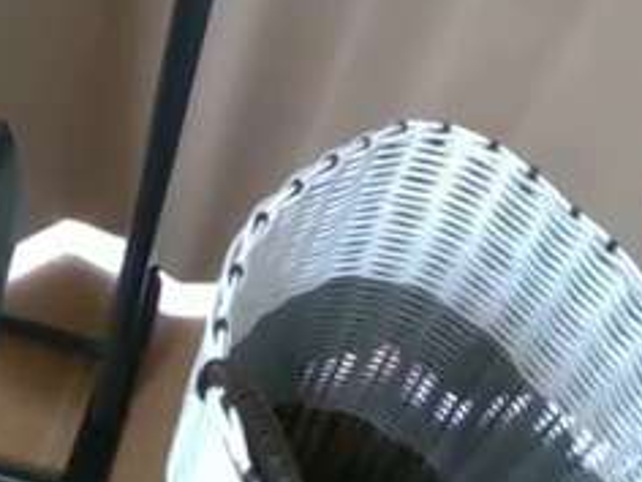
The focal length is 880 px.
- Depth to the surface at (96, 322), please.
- 36.3 in
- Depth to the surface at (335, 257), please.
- 25.9 in
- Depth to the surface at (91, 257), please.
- 38.1 in
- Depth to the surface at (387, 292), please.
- 28.3 in
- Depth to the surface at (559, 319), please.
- 26.0 in
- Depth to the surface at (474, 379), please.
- 28.7 in
